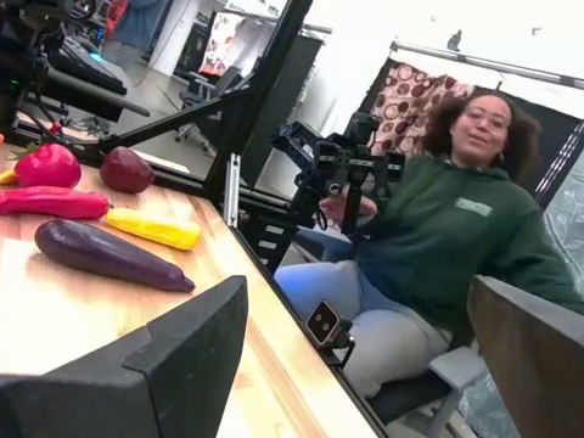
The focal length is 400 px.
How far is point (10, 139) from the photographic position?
609 millimetres

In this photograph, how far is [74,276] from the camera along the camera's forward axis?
0.388 metres

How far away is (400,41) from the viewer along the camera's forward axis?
3.172 metres

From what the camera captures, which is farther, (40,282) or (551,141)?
(551,141)

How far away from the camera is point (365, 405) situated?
415 mm

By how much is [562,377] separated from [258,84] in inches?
29.05

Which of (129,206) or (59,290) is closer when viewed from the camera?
(59,290)

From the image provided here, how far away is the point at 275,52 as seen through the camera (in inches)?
28.35

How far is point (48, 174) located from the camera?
0.498 metres

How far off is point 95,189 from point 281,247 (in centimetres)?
46.3

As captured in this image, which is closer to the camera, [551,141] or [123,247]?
[123,247]

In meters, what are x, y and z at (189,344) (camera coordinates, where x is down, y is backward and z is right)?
(0.023, -0.072, -0.018)

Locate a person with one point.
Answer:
(443,243)

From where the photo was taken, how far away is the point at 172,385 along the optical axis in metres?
0.067

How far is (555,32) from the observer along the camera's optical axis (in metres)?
2.156

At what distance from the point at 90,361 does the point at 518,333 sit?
0.266 ft

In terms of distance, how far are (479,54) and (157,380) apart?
9.968 feet

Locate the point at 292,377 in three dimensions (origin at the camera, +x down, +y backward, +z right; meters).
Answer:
(0.162, -0.401, 0.001)
